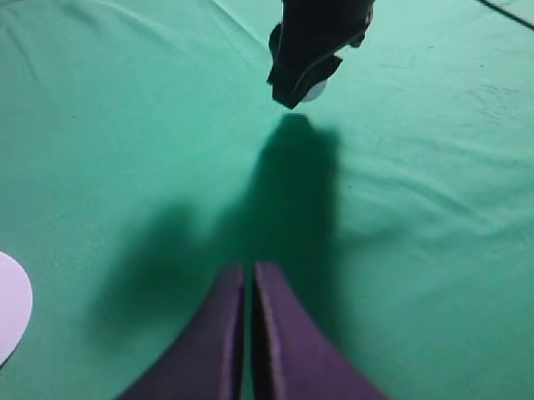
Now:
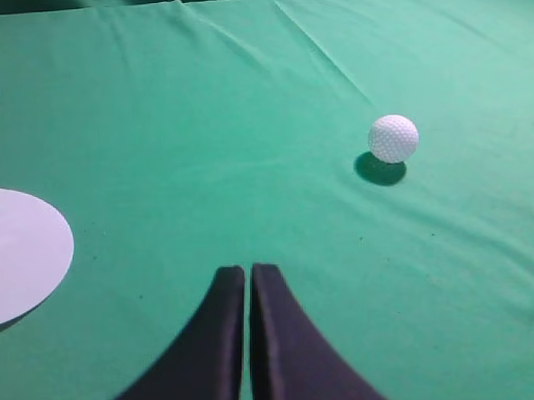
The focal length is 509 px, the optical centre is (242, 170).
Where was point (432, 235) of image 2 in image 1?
[350, 189]
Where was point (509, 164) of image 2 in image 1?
[411, 97]
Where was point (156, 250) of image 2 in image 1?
[107, 269]
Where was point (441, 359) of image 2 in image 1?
[369, 305]
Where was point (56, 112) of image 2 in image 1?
out of view
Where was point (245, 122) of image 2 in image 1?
[164, 112]
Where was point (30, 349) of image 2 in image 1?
[17, 394]
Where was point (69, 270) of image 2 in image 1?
[33, 311]
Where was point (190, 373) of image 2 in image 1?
on the gripper
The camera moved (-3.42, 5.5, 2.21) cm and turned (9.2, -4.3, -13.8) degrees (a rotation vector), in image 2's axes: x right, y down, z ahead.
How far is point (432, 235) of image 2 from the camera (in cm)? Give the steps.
Same point in image 1: (350, 189)
Lens distortion: small
Without the rotation = (350, 189) rotated by (-9.2, 4.3, 13.8) degrees = (375, 304)
Disparity in y = 304 - 235 = 69 px
Pixels from centre = 304 - 170 = 134 px
Depth = (focal length · move down - pixels from centre · move ahead) / disparity = (509 · 5.5 - 134 · 2.21) / 69 = (2799.5 - 296.14) / 69 = 2503.36 / 69 = 36.3 cm
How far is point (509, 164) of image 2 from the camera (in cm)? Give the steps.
Same point in image 1: (411, 97)
Lens distortion: small
Without the rotation = (411, 97) rotated by (-9.2, 4.3, 13.8) degrees = (457, 226)
Disparity in y = 226 - 164 = 62 px
Pixels from centre = 226 - 170 = 56 px
Depth = (focal length · move down - pixels from centre · move ahead) / disparity = (509 · 5.5 - 56 · 2.21) / 62 = (2799.5 - 123.76) / 62 = 2675.74 / 62 = 43.2 cm
